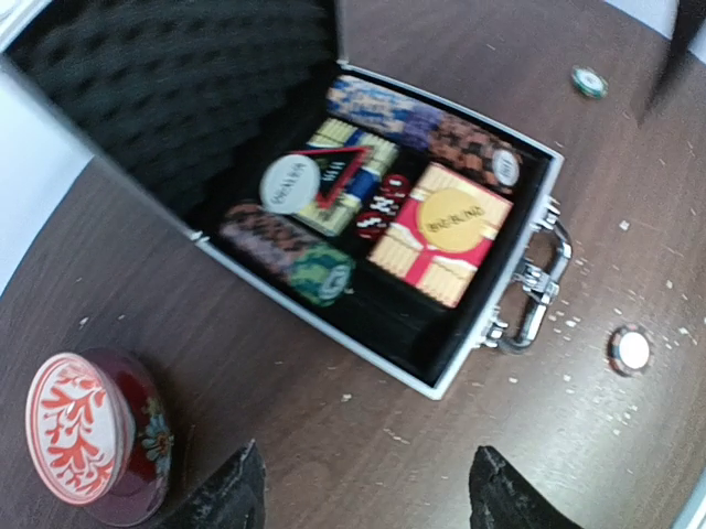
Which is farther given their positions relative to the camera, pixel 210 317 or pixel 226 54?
pixel 210 317

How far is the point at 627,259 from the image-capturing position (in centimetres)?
25.1

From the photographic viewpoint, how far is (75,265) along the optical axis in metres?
0.318

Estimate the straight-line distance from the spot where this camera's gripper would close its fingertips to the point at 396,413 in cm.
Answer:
15.6

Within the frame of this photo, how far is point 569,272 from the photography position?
0.837 ft

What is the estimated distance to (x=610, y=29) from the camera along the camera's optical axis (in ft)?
1.103

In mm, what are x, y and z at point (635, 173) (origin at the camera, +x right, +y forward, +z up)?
(254, 272, 94)

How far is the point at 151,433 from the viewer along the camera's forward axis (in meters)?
0.247

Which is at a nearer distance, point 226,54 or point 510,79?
point 226,54

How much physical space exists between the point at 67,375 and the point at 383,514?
0.267m

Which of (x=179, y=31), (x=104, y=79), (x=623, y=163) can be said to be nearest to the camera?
(x=104, y=79)

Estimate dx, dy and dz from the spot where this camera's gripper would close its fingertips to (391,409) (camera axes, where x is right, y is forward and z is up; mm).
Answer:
(18, 150, -39)

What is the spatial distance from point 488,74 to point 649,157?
0.599 ft

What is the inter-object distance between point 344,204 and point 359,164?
0.032m

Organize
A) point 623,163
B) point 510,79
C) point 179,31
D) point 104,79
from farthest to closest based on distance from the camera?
1. point 510,79
2. point 623,163
3. point 179,31
4. point 104,79

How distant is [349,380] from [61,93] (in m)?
0.241

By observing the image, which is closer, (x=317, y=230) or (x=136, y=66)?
(x=136, y=66)

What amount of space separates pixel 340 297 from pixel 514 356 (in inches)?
5.18

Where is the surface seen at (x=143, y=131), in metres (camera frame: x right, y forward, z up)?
(-0.122, 0.172, 0.080)

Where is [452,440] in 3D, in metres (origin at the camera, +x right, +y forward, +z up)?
(0.061, 0.231, -0.112)

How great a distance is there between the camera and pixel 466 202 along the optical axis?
0.251 meters

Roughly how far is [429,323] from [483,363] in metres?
0.049

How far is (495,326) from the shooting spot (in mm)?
224

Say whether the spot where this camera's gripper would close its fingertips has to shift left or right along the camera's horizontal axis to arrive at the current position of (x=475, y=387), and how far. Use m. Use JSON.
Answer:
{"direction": "right", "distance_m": 0.077}

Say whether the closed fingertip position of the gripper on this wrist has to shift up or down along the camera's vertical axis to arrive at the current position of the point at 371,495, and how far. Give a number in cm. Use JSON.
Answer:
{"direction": "down", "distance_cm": 9.9}

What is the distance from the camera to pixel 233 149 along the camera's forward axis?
0.264m

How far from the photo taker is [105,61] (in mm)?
123
